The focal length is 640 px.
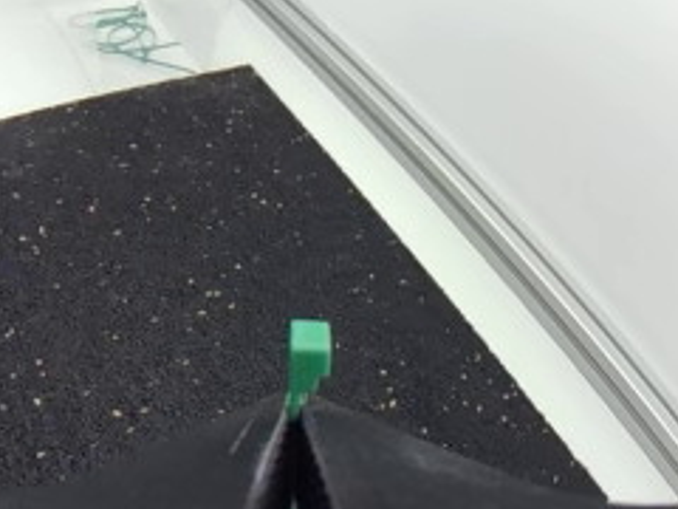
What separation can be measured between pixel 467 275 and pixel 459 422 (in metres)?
0.171

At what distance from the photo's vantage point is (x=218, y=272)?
53.0cm

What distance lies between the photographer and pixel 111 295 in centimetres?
48.8

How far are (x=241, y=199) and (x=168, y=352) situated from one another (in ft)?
0.583

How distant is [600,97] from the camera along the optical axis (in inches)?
20.71

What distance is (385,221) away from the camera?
24.36 inches

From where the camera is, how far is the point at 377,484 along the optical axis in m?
0.061

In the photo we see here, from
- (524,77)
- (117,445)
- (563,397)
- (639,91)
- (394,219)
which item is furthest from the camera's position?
(394,219)

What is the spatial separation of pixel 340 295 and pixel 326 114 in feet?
0.873

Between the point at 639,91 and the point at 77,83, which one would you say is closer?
the point at 639,91

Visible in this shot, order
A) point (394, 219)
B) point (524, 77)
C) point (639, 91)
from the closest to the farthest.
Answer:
point (639, 91) → point (524, 77) → point (394, 219)

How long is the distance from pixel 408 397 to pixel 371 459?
1.449 feet

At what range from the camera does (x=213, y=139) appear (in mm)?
632

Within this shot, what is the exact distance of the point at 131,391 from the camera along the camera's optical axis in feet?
1.447

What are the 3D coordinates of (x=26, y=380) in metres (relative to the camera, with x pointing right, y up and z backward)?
(-0.225, -0.093, -0.421)

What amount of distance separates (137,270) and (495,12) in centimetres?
41.4

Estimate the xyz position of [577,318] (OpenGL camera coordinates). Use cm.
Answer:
(22.5, -6.0, -57.4)

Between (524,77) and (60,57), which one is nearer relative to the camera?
(524,77)

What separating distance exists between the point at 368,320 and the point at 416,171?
21.9cm

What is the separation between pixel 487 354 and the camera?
0.544 m

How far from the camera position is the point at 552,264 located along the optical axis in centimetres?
60.9

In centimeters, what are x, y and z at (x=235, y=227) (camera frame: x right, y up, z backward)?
(-9.2, 2.4, -56.7)
